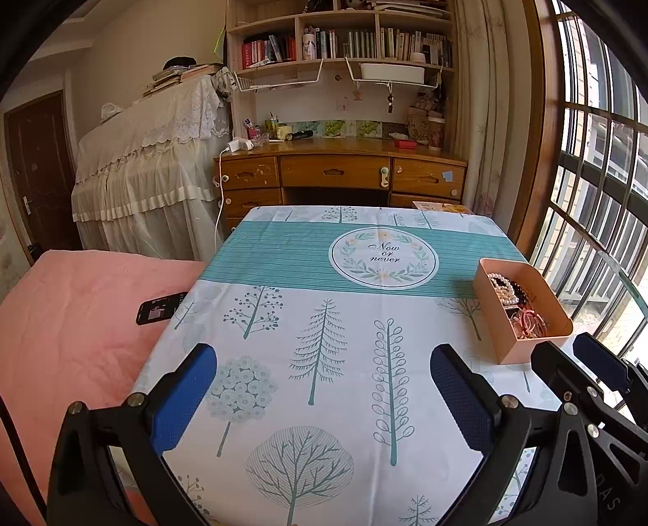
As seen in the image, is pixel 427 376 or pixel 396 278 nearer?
pixel 427 376

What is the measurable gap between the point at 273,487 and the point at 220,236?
1377 mm

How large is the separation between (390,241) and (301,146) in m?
0.837

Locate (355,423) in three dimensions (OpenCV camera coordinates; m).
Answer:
(0.033, 0.160, 0.215)

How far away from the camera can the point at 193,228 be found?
121.6cm

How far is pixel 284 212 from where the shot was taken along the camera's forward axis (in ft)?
2.087

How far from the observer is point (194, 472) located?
16.1 cm

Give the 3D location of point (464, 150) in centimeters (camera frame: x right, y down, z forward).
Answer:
(62.8, -51.2, 93.6)

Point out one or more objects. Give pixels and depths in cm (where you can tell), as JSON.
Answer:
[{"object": "wooden desk", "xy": [338, 172], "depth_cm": 106.2}, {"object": "tablecloth", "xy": [322, 317], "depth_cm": 34.0}, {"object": "black phone", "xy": [161, 307], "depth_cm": 54.7}, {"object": "pink bed", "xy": [75, 317]}]

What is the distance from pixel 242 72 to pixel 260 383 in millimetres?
1461

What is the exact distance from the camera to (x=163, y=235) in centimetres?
129.3

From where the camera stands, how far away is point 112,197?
116.6 centimetres

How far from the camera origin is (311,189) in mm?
1169

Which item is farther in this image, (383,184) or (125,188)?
(125,188)

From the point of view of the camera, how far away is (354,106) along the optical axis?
1.323 meters

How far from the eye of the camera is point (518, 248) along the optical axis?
791 mm

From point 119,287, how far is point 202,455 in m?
0.699
